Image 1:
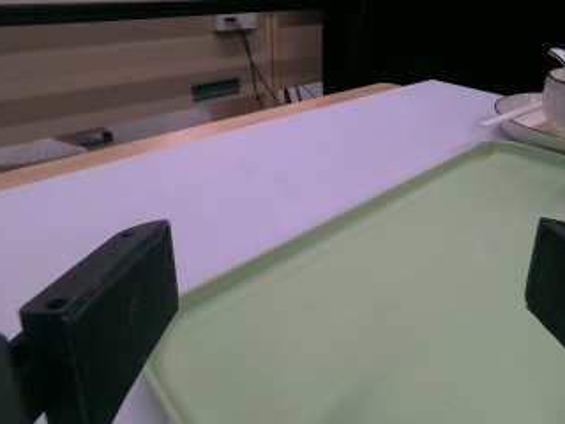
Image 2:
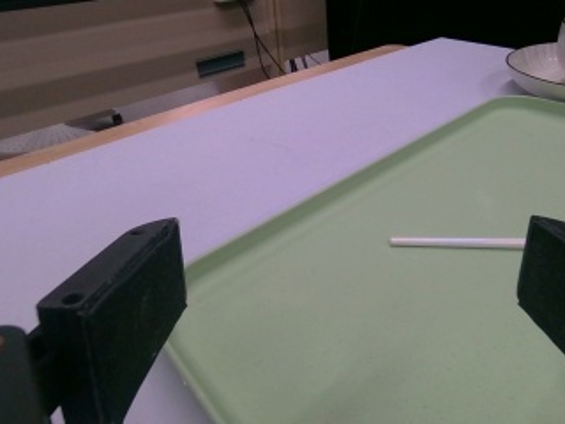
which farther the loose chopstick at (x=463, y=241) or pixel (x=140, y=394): The loose chopstick at (x=463, y=241)
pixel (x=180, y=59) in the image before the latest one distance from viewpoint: 53.4 inches
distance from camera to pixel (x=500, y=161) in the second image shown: 11.0 inches
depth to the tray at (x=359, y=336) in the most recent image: 6.7 inches
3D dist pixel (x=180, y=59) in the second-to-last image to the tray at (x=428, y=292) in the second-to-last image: 53.3 inches
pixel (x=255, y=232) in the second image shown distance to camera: 8.9 inches
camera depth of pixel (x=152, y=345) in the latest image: 3.2 inches
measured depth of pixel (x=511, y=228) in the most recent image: 8.5 inches
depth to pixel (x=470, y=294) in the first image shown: 8.2 inches
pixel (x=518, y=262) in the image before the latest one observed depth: 9.0 inches
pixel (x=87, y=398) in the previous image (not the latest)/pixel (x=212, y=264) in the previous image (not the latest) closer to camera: Pixel (x=87, y=398) in the previous image (not the latest)
